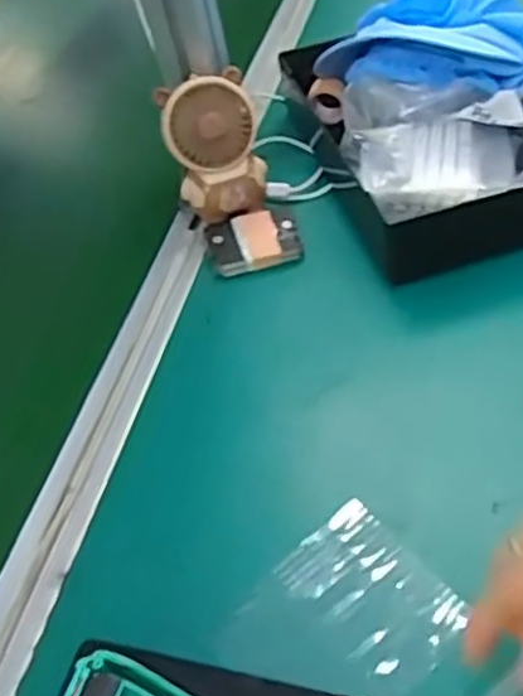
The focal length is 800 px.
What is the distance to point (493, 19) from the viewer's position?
57.5 centimetres

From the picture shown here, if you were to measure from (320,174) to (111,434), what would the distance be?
264mm

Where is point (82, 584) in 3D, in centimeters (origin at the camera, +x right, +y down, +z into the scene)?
(-9.4, 12.4, 43.9)

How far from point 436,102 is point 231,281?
0.206 meters

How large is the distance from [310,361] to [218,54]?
0.239 metres

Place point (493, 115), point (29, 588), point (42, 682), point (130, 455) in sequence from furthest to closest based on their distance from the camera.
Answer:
1. point (493, 115)
2. point (130, 455)
3. point (29, 588)
4. point (42, 682)

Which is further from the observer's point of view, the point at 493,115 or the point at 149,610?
the point at 493,115

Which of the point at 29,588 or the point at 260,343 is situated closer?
the point at 29,588

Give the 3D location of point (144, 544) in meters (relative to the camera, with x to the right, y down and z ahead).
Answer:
(-0.064, 0.107, 0.454)

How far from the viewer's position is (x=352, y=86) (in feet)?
1.912

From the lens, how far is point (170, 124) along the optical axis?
56.3 centimetres

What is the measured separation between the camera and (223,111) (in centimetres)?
56.5

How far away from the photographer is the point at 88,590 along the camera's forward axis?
0.437 metres

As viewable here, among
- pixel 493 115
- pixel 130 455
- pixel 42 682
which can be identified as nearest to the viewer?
pixel 42 682

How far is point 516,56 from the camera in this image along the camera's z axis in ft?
1.856

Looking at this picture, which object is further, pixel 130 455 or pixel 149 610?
pixel 130 455

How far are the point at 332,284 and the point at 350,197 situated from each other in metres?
0.086

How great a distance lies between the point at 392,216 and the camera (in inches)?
22.93

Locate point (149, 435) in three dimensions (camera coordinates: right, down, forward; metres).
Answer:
(-0.068, 0.053, 0.497)

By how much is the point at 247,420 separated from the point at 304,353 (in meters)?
0.059

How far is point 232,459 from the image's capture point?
0.489 metres

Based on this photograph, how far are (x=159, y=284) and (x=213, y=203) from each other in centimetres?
7.4

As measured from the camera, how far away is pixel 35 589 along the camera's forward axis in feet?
1.451
